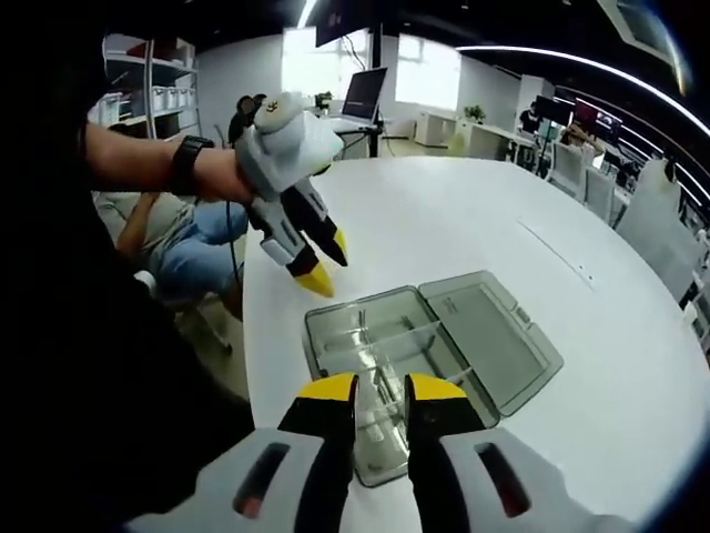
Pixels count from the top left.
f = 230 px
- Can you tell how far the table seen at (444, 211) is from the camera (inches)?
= 18.8
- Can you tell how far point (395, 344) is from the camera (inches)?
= 8.0
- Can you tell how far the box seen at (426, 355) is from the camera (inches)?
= 9.1
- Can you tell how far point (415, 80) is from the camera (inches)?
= 145.0
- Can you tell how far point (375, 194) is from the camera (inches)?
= 20.6
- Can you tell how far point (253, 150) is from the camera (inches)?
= 5.6
